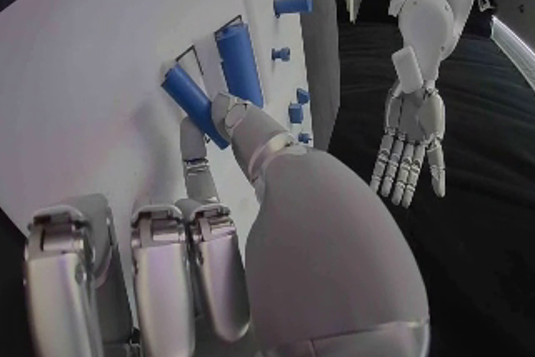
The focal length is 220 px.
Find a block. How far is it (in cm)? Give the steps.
Position in the image: (237, 55)
Opposite edges: (221, 68), (256, 60)
Span in pixels = √((256 − 221)² + (68 − 60)²) = 36 px
Real span ≈ 2.7 cm
Distance from the camera = focal length × real span / span in pixels = 220 × 2.7 / 36 = 16.5 cm
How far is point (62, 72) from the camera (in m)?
0.08
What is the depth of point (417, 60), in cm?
25.6
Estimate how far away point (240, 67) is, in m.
0.16
